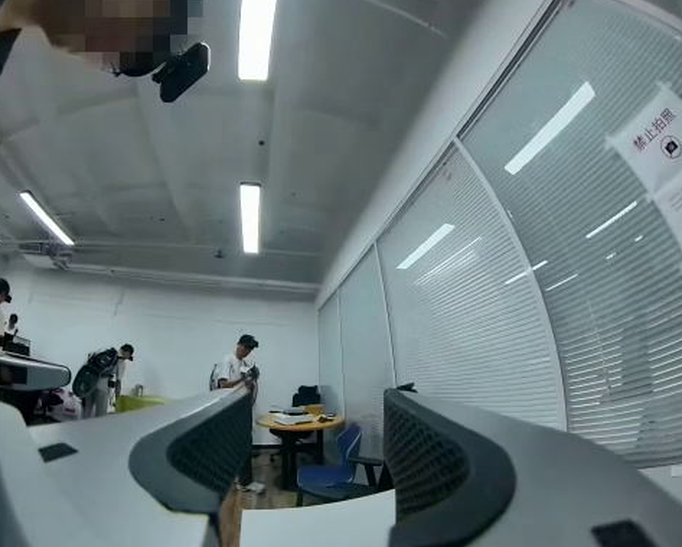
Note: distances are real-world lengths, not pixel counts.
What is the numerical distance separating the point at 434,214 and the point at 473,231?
0.34 meters

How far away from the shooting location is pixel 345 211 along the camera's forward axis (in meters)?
2.85

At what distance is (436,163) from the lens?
1.29 meters

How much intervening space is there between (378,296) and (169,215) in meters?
3.61

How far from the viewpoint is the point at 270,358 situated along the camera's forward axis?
10.985 ft

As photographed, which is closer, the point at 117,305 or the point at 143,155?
the point at 143,155

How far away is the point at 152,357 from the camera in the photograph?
2.63 metres

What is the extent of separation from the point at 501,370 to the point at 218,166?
3.38 meters

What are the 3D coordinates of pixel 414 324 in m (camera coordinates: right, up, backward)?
(0.491, -0.329, -1.412)

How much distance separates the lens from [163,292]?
10.314ft

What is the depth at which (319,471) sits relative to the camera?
1.36 metres

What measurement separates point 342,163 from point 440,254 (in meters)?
1.94

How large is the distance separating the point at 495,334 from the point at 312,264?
352.8cm

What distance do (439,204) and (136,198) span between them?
4.09 metres

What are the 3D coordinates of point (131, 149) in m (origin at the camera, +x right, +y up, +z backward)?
(-2.614, 1.664, -1.874)

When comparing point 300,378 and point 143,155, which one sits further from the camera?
point 300,378

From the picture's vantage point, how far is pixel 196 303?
328.1 centimetres

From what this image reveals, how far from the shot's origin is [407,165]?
1602 millimetres

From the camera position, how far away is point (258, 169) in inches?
104.27

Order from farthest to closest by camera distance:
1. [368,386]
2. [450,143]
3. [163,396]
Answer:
[163,396]
[368,386]
[450,143]

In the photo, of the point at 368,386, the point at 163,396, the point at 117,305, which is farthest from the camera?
the point at 117,305

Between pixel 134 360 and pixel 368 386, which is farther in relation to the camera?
pixel 134 360

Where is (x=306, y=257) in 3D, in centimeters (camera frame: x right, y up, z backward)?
(-65.3, 30.7, -412.2)
